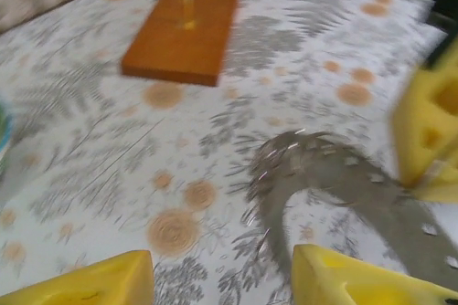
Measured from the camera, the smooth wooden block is 18.2 inches away.
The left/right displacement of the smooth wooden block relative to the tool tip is 1.9 inches left.
